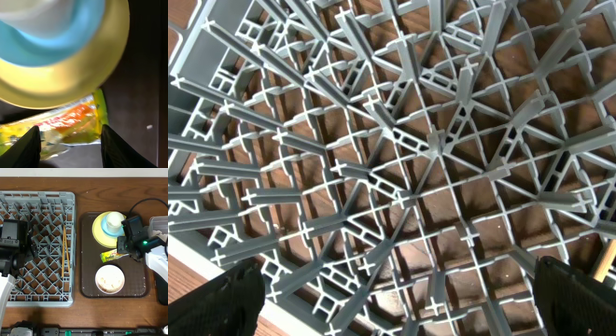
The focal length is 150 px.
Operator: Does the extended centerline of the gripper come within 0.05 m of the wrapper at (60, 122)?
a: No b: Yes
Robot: b
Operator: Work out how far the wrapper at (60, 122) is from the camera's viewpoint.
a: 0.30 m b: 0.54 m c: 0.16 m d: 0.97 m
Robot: c
